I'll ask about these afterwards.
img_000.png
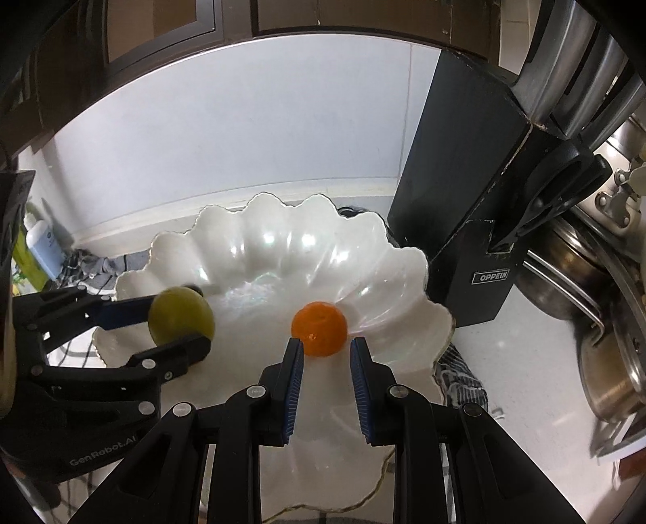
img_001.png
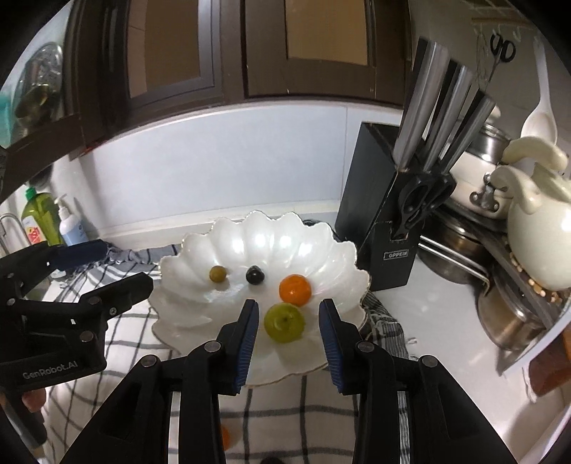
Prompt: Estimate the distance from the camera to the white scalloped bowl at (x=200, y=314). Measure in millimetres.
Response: It's roughly 284 mm from the lens.

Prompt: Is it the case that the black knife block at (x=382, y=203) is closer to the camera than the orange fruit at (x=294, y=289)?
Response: yes

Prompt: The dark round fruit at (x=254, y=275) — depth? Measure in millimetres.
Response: The depth is 320 mm.

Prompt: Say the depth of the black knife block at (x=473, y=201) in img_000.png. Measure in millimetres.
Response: 129 mm, roughly.

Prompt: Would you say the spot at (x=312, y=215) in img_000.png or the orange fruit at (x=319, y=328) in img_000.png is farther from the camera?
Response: The spot at (x=312, y=215) in img_000.png, it's more distant.

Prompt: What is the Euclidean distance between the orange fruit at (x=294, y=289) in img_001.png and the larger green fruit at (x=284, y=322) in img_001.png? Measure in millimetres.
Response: The distance is about 54 mm.

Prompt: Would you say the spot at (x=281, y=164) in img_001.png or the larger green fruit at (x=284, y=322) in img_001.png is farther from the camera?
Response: That would be the spot at (x=281, y=164) in img_001.png.

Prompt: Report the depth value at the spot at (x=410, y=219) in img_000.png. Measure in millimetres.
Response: Maybe 230 mm.

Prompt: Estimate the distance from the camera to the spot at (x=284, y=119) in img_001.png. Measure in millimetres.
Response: 325 mm.

